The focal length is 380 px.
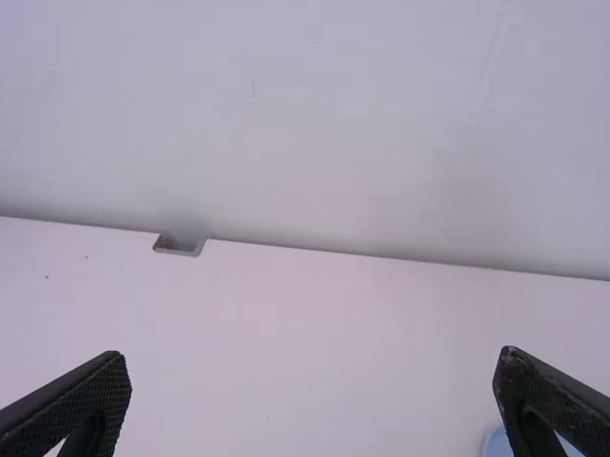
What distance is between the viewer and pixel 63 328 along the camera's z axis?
416 mm

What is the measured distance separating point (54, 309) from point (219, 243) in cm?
20.0

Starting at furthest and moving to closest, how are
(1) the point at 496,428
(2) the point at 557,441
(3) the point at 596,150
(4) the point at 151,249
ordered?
(4) the point at 151,249 > (3) the point at 596,150 > (1) the point at 496,428 > (2) the point at 557,441

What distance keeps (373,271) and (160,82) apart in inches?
12.44

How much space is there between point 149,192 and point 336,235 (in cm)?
25.0

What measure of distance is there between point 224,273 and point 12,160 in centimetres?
32.3

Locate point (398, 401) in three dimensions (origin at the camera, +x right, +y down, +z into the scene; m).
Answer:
(0.088, 0.162, 0.355)

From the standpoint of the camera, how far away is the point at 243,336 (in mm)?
405

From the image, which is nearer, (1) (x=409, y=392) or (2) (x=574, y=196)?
(1) (x=409, y=392)

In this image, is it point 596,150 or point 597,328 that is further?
point 597,328

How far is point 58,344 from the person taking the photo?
402 mm

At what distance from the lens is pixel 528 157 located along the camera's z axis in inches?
14.86

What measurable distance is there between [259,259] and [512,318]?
0.299 metres

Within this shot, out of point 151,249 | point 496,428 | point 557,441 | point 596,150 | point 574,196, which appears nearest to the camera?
point 557,441

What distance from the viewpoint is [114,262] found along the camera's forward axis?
0.482 m

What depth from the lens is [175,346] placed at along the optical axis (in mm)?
398

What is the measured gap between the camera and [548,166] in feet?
1.250

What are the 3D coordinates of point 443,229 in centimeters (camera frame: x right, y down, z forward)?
(16.7, 0.2, 45.9)

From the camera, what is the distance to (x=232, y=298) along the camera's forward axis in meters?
0.441

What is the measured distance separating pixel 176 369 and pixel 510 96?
410mm

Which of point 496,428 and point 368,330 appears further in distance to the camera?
point 368,330

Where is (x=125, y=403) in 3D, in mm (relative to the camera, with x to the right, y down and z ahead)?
(-45, 43, 94)

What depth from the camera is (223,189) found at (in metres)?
0.473
